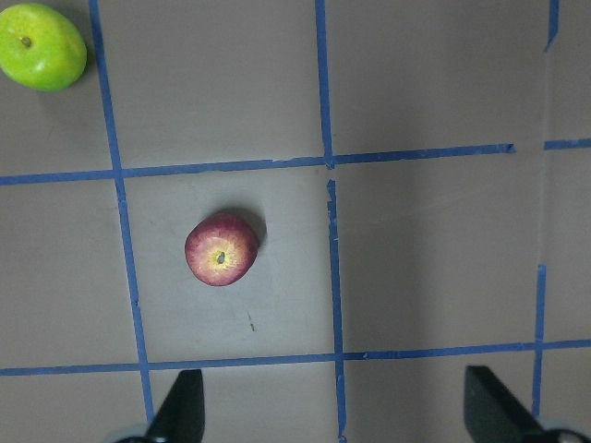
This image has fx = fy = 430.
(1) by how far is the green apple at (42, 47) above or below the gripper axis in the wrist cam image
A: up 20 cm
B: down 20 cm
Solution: A
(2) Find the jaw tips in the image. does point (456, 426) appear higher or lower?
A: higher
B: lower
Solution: B
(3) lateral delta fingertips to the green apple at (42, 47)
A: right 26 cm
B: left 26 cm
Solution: B
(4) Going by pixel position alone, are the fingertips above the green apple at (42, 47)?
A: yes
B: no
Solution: B
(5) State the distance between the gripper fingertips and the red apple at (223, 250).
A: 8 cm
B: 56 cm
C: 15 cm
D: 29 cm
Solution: D
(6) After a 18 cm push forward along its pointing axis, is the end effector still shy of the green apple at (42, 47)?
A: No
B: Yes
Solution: B
